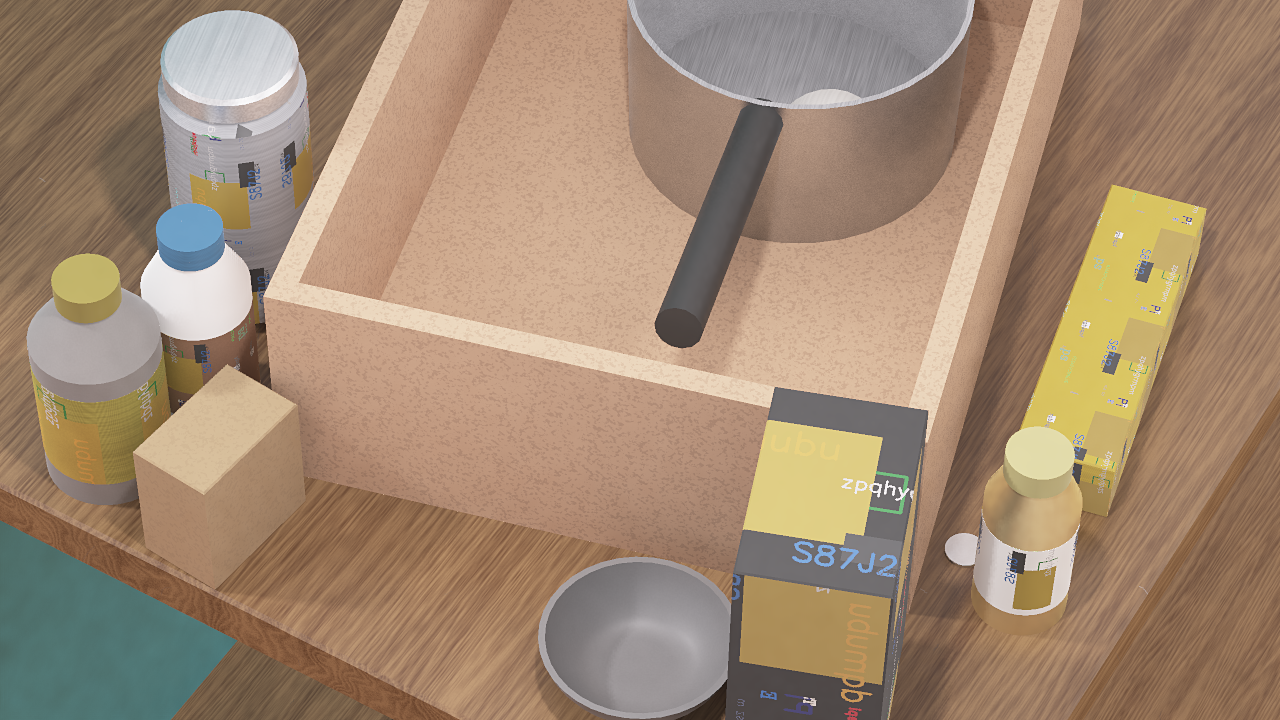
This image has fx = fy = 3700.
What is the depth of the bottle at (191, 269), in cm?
177.4
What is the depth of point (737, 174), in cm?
170.1
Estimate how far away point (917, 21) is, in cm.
188.4
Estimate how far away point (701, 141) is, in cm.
178.3
